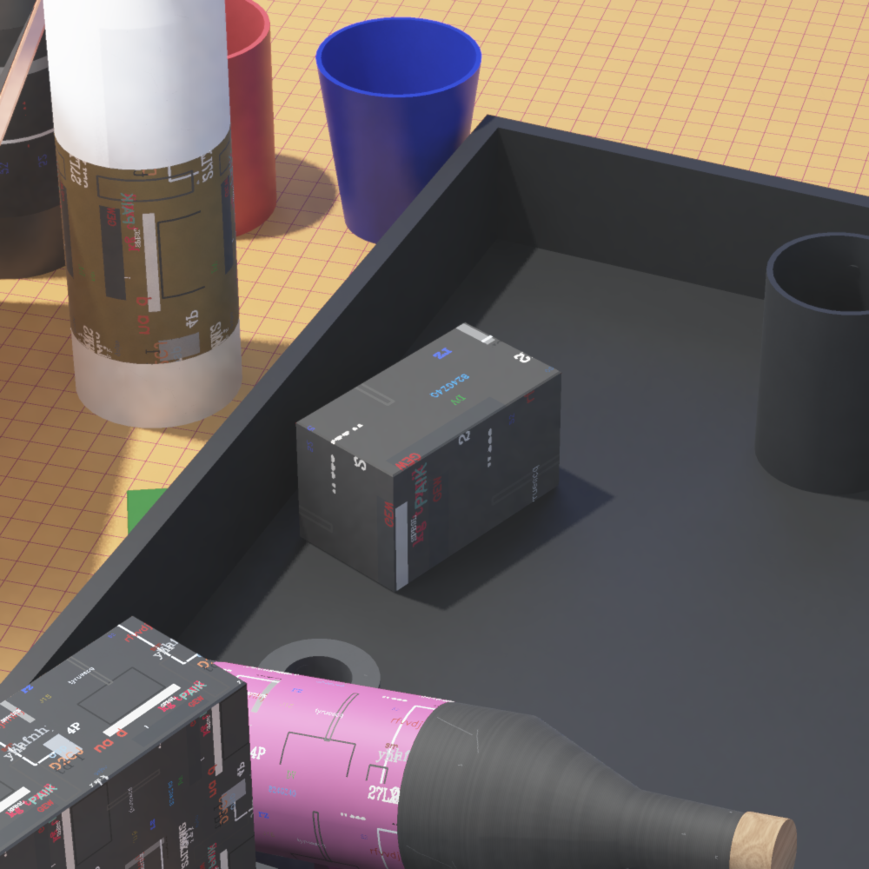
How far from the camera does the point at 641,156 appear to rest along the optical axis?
171.9 cm

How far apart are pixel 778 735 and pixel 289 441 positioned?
294 millimetres

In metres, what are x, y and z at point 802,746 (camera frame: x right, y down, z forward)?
(0.166, 0.141, 1.434)

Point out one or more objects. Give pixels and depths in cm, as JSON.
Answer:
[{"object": "cup", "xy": [394, 128], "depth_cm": 172.9}, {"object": "box", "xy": [428, 455], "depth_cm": 150.1}]

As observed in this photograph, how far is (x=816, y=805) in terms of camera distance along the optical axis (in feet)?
4.602

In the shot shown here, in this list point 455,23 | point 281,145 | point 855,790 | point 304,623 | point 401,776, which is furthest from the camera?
point 455,23

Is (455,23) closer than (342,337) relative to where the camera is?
No

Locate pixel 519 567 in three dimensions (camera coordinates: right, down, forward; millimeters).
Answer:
(41, 64, 1543)

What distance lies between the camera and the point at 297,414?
157.3cm

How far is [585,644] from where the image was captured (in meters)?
1.494

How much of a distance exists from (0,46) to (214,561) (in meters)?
0.333

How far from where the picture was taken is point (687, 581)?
1533mm

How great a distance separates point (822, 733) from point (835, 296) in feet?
0.871

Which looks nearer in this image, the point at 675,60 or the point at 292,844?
the point at 292,844

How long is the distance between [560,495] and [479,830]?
0.354 metres

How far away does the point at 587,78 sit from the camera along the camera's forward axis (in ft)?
6.374

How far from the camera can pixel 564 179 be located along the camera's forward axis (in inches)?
68.75

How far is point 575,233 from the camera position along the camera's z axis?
5.784 feet
